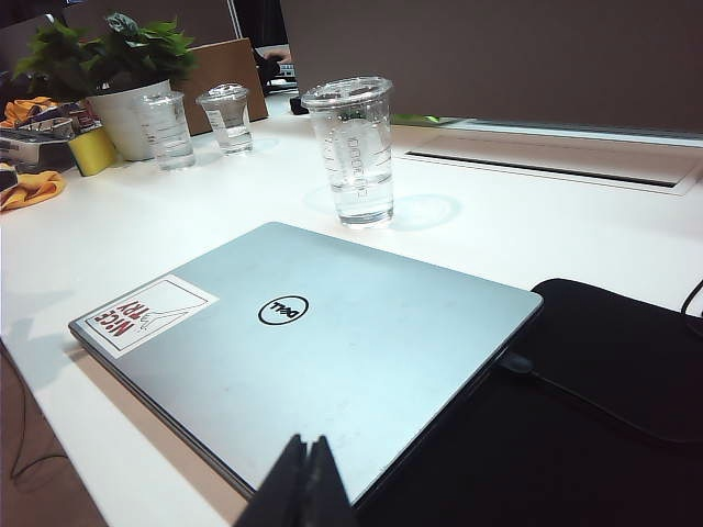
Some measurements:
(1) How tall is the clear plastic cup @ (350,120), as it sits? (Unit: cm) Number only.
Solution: 14.6
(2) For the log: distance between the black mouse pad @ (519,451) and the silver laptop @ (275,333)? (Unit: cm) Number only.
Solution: 18.5
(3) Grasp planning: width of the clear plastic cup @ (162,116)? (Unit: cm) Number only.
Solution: 6.9
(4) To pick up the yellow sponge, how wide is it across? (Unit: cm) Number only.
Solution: 7.5
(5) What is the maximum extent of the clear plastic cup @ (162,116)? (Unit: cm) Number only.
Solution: 12.8
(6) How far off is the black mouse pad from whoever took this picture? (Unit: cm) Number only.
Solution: 26.1
